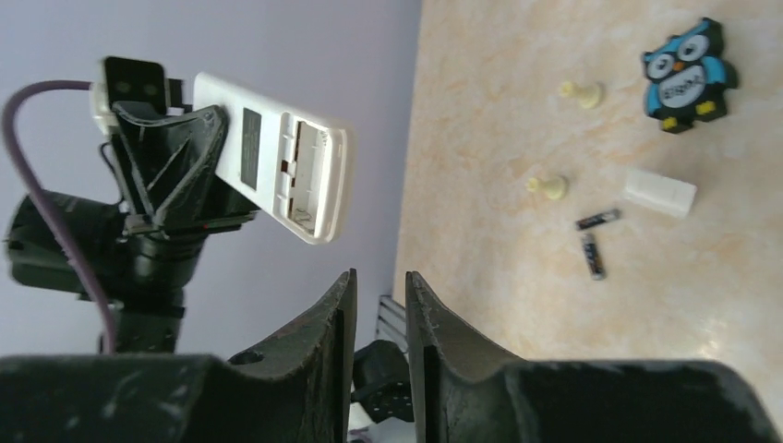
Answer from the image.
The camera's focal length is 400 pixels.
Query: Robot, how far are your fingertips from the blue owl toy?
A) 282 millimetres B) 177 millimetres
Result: A
